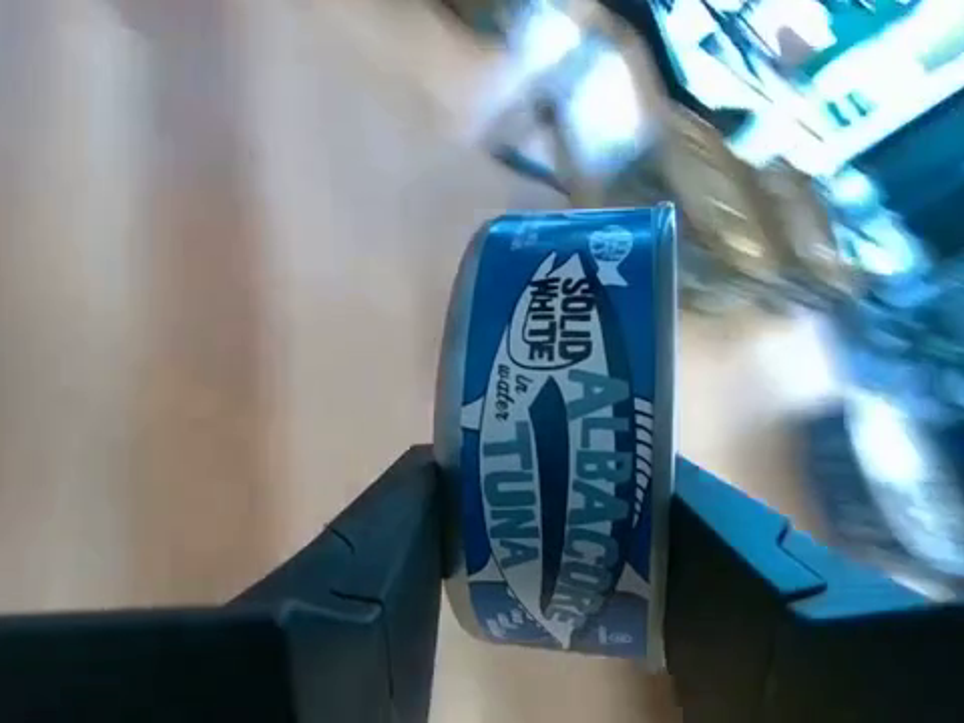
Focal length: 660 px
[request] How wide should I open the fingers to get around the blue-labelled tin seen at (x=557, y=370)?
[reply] It's about 3.3 cm across.
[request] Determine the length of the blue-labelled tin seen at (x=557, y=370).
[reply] I'd say 6.5 cm.
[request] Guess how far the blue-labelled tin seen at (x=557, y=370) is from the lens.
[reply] Looks like 8.9 cm.
